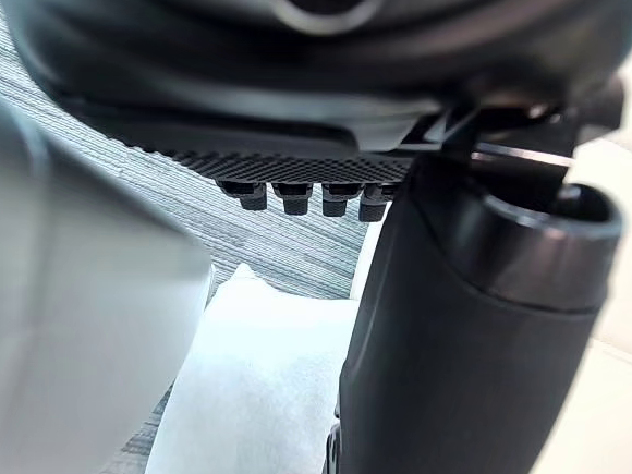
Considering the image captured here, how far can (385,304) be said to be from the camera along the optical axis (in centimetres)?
6.0

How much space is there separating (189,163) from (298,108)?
0.037 metres

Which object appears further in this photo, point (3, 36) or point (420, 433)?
point (3, 36)

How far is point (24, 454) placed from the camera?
0.351ft

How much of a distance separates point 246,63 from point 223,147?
20 mm

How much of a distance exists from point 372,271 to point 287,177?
0.033 m

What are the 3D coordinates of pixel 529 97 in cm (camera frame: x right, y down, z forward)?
(3.0, -2.0, 4.6)

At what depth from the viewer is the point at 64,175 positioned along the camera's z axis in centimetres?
10.5

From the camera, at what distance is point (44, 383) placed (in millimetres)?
107

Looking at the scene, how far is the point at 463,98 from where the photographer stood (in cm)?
4.7

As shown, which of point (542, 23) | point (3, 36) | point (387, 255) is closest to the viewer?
point (542, 23)

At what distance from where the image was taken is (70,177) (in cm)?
10.7

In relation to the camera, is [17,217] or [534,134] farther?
[17,217]

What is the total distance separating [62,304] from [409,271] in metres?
0.115

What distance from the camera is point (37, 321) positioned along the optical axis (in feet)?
0.331

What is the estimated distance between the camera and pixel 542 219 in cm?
4.2

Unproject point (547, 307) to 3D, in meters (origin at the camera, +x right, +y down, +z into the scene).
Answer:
(0.033, 0.010, 0.045)

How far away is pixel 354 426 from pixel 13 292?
0.101 metres

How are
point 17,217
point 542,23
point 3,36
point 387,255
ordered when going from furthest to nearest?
point 3,36, point 17,217, point 387,255, point 542,23

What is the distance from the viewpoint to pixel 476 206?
0.148ft

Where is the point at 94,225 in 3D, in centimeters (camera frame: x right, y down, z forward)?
(-7.8, -0.4, 11.5)

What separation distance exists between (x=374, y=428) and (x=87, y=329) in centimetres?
11.1

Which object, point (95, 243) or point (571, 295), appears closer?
point (571, 295)
